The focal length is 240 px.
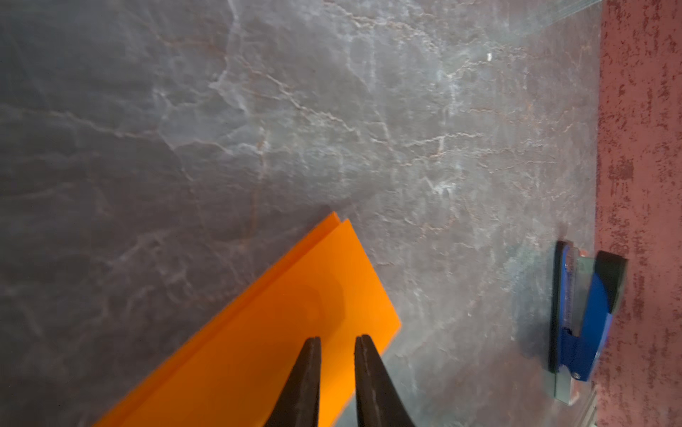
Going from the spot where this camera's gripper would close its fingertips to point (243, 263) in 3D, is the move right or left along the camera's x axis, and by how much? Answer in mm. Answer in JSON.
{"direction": "left", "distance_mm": 36}

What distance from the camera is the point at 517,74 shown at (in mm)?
240

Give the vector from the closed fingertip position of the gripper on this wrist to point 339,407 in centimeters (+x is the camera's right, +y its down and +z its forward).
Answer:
(0.0, 3.7, 1.9)

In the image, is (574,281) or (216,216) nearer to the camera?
(216,216)

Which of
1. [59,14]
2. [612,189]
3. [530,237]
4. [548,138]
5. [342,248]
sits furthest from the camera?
[612,189]

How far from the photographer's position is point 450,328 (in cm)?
17.3

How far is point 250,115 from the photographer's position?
0.092m

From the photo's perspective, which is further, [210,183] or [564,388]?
[564,388]

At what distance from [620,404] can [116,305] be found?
2.534 ft

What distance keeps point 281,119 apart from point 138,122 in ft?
0.154

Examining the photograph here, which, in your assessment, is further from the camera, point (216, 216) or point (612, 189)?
point (612, 189)

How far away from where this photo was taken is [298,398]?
0.066 meters

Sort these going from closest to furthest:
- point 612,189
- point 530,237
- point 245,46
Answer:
point 245,46 < point 530,237 < point 612,189

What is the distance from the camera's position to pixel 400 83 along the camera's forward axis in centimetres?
14.0

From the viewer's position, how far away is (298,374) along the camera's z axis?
74mm

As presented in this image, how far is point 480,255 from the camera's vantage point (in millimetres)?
199

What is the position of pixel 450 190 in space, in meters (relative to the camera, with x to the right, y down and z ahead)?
(0.081, -0.014, 0.173)

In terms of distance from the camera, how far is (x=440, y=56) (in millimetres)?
164

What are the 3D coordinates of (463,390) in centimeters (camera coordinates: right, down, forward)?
(9.6, 13.0, 18.5)

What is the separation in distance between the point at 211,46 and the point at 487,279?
0.239m

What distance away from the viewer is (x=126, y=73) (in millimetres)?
71

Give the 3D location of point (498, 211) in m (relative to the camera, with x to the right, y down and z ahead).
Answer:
(0.146, 0.000, 0.218)

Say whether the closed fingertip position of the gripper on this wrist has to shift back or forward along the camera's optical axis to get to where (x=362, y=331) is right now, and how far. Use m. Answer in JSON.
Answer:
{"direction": "forward", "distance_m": 0.025}

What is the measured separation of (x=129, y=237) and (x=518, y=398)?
354 millimetres

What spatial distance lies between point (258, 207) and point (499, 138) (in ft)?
0.739

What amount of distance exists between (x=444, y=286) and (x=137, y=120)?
0.183 metres

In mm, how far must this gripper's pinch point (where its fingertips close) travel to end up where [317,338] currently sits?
9
